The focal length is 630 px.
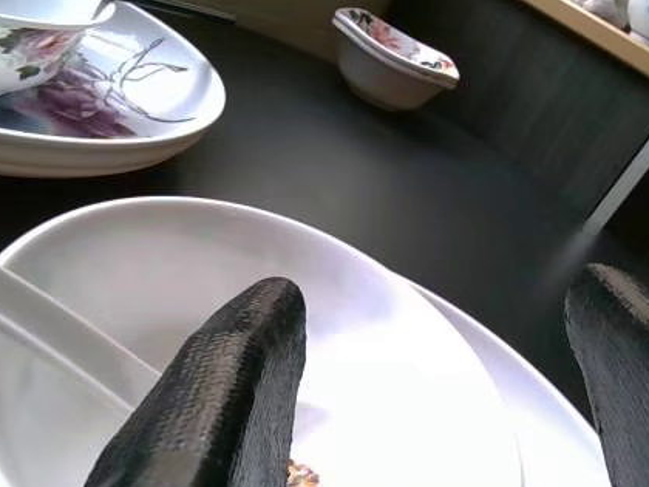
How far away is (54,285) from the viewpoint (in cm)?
16.8

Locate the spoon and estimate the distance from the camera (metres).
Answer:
[122, 376], 0.155 metres

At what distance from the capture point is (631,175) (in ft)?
2.02

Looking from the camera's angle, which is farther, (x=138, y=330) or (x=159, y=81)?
(x=159, y=81)

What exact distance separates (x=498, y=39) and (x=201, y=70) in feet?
1.51

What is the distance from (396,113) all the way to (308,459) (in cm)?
49.0

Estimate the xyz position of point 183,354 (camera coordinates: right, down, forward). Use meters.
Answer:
(-0.016, 0.013, 0.074)

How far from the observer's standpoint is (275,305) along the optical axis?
89 millimetres

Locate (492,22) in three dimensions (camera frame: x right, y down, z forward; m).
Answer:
(0.193, -0.253, 0.704)

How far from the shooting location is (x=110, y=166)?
0.25 meters

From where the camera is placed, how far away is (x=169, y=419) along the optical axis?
64 mm

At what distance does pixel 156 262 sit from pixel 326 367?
0.212ft

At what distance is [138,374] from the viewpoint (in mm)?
158

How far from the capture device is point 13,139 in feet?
0.72

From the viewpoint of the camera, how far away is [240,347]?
0.07 metres

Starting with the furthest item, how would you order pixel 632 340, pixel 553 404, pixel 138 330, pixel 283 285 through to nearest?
1. pixel 553 404
2. pixel 138 330
3. pixel 283 285
4. pixel 632 340

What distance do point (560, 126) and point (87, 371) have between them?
620 mm

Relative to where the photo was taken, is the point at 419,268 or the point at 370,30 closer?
the point at 419,268
